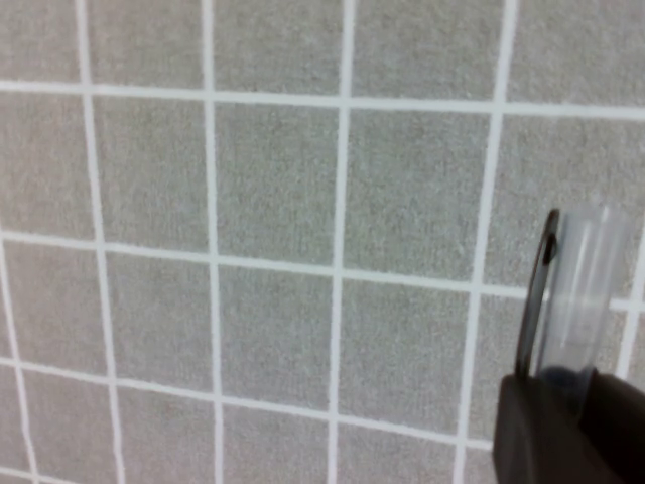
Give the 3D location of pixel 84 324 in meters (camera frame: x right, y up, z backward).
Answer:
(-0.079, -0.023, -0.206)

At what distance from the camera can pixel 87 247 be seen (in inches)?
7.75

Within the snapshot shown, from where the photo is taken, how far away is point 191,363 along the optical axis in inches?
7.84

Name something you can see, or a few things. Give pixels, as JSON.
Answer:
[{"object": "translucent cap", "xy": [585, 292]}]

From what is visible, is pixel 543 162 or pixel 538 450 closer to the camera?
pixel 538 450

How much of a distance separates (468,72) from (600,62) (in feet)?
0.098

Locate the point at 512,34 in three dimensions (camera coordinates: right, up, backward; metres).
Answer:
(0.046, 0.053, -0.147)

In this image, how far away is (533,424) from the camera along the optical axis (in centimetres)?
9.5

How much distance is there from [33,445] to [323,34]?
0.592 ft

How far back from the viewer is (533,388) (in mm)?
108

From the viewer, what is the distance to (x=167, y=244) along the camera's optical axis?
189 mm

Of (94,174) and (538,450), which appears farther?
(94,174)

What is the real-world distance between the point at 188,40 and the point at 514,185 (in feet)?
0.313

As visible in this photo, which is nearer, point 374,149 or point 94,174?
point 374,149

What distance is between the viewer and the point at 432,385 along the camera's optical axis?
17.9 centimetres

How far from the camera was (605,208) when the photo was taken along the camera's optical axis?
0.153 m

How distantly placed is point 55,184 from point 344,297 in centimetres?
9.7

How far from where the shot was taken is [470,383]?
176mm
